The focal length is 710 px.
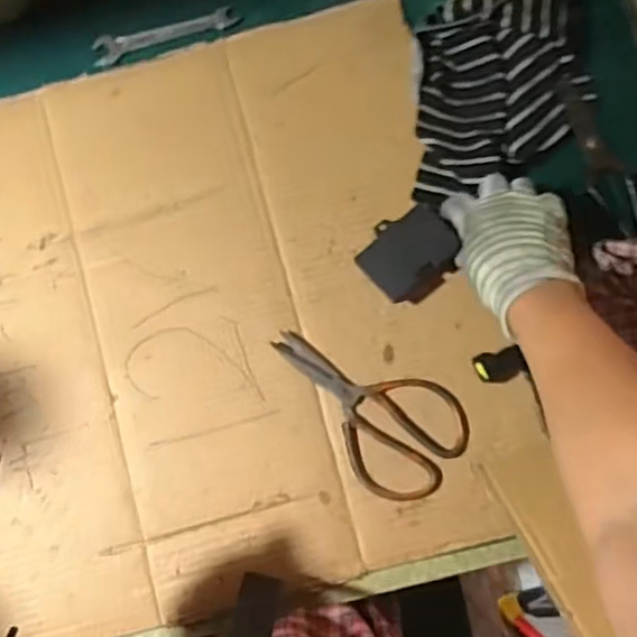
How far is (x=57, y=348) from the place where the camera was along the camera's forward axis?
65.4 cm

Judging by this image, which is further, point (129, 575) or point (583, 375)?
point (129, 575)

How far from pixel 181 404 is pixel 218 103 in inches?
11.48

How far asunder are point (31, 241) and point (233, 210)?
0.198 m

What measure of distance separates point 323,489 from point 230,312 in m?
0.182

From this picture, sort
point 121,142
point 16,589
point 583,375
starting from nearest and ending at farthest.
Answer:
point 583,375
point 16,589
point 121,142

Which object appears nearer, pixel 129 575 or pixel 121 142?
pixel 129 575

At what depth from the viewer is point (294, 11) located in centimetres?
71.9

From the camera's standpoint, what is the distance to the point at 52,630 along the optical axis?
1.997 ft

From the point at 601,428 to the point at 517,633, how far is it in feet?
1.077

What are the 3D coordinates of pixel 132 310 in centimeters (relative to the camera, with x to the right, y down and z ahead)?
(-17.3, -0.8, 65.1)

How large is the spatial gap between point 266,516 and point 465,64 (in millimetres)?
455

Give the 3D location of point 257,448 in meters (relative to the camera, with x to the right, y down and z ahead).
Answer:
(-0.056, 0.117, 0.633)

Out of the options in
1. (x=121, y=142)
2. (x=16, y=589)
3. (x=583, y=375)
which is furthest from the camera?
(x=121, y=142)

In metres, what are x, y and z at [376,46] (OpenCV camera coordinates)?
(0.054, -0.259, 0.687)

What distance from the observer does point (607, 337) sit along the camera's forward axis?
1.424 feet

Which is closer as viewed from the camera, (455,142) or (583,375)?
(583,375)

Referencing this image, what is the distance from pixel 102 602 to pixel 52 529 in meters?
0.080

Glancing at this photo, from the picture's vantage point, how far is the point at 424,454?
24.50 inches

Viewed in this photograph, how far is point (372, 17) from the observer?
0.690 metres

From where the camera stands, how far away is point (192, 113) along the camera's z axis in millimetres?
687

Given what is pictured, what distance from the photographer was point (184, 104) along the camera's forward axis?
2.255 ft

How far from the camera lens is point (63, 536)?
0.627 meters
